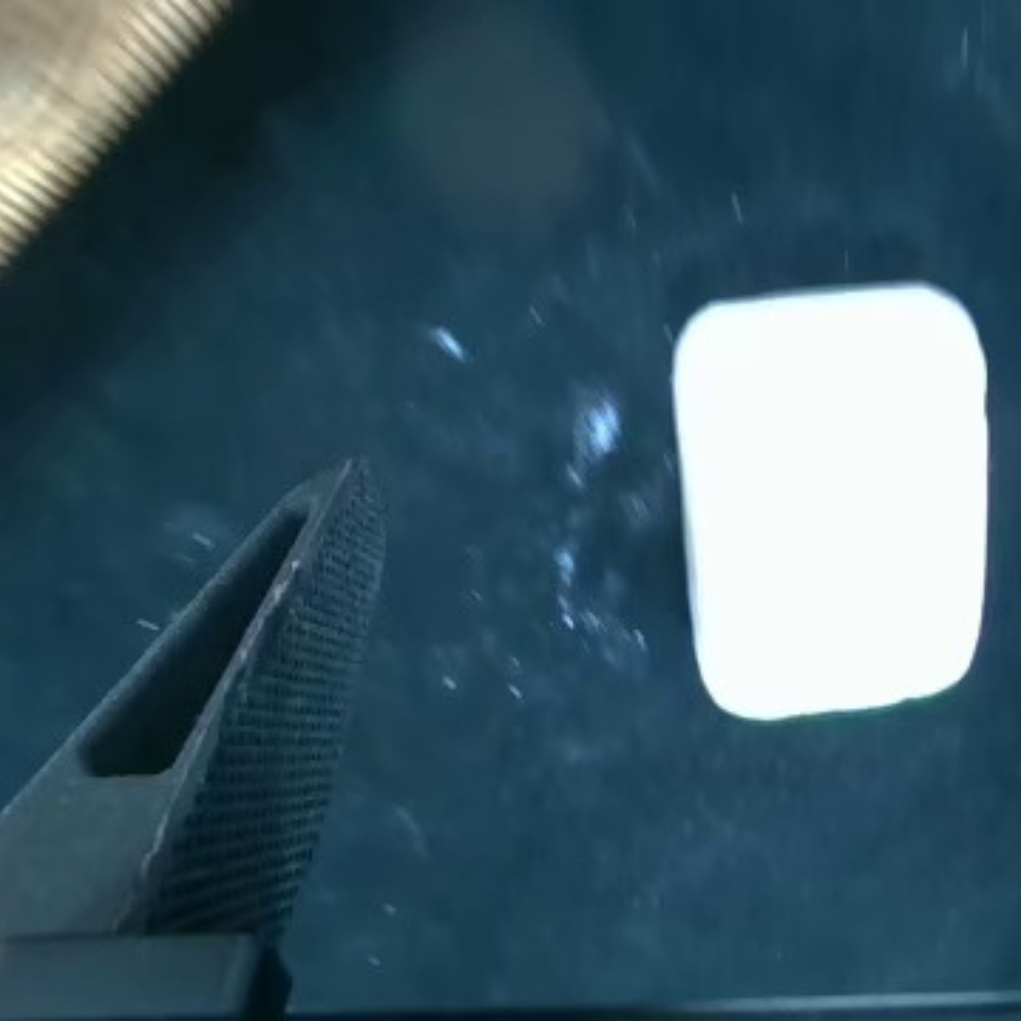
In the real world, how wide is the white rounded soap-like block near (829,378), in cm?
6.0 cm.

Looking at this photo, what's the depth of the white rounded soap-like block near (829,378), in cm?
17.2 cm.

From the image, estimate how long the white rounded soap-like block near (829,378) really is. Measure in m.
0.088 m.

